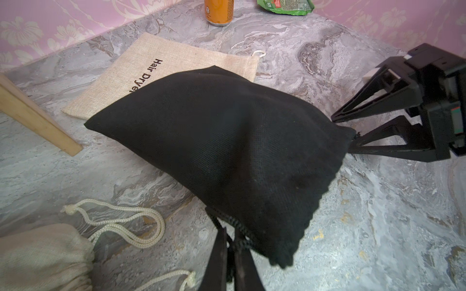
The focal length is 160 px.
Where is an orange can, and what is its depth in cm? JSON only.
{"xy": [222, 12], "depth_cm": 35.3}
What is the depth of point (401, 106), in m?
0.160
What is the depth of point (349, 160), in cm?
23.2
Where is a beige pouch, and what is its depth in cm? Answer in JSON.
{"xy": [154, 58], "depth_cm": 30.7}
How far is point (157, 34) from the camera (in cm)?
34.9
